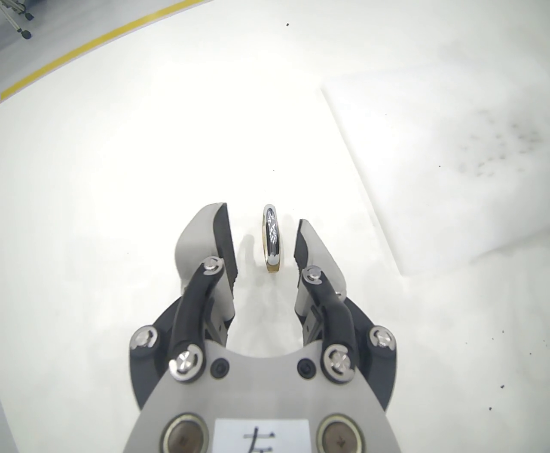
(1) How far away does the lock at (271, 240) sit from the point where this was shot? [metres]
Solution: I'd say 0.117 m.
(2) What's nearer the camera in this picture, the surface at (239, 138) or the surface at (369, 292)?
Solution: I'd say the surface at (369, 292).
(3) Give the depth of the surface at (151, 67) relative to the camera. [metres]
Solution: The surface at (151, 67) sits about 0.214 m away.
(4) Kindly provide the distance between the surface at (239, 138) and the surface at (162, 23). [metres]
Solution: I'd say 0.197 m.
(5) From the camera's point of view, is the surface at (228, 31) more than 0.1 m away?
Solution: Yes.
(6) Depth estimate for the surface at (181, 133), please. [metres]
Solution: 0.195 m from the camera.
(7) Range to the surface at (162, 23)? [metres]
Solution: Somewhere near 0.230 m.
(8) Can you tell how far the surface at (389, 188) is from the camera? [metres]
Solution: Around 0.178 m.
